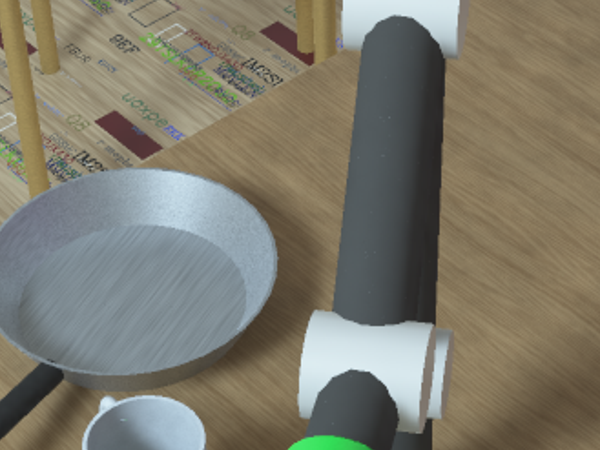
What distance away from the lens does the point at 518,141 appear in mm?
1744

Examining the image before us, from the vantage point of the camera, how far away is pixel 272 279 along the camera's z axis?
1562mm

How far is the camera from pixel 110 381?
4.955ft

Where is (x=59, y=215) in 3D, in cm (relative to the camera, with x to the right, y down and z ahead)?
(-20.2, -0.8, 165.5)

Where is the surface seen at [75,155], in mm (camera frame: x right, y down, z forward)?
(-315, -98, 2780)

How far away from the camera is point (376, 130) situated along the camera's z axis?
43.90 inches

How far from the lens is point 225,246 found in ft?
5.402

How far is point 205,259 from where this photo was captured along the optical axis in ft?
5.384

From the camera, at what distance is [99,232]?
167.0 cm

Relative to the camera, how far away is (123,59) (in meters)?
2.938

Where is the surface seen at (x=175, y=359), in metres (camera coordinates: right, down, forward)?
(-0.098, 0.106, 1.558)

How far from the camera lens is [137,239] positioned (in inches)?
65.43
